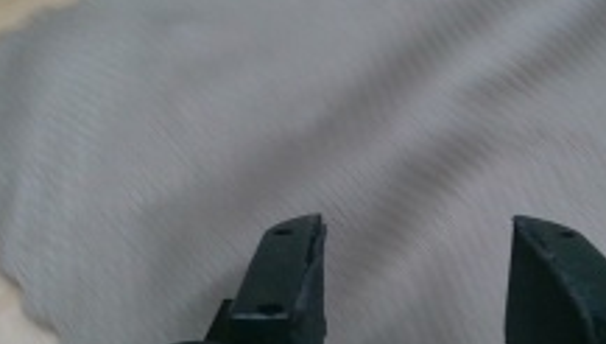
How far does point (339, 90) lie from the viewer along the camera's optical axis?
6.48 inches

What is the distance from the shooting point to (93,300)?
0.13 m

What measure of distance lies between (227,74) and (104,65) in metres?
0.03

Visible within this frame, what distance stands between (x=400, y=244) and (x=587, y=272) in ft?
0.21

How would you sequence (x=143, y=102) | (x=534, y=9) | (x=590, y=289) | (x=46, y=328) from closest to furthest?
(x=590, y=289) < (x=46, y=328) < (x=143, y=102) < (x=534, y=9)

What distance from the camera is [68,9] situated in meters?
0.18

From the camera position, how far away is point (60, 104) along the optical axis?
0.529 ft

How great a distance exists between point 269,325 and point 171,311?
0.212 ft

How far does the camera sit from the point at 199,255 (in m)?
0.14

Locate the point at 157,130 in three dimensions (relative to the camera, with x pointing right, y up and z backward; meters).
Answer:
(-0.036, 0.010, -0.157)

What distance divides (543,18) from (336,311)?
0.366ft

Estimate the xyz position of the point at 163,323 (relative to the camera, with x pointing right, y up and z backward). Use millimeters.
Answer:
(-30, -32, -130)

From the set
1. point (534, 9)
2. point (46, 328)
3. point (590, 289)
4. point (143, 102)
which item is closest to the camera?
point (590, 289)

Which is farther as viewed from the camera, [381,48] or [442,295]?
[381,48]

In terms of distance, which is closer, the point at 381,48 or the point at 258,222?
the point at 258,222

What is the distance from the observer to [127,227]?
0.14 meters

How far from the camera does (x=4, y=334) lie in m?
0.13

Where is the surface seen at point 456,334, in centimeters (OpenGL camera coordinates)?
(3.4, -3.5, -12.8)

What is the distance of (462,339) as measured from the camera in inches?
5.00

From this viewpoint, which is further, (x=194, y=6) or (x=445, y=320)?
(x=194, y=6)

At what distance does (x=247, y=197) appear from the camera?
0.15 m

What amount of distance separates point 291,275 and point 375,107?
0.287 ft

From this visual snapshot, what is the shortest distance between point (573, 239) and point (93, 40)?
0.14 m
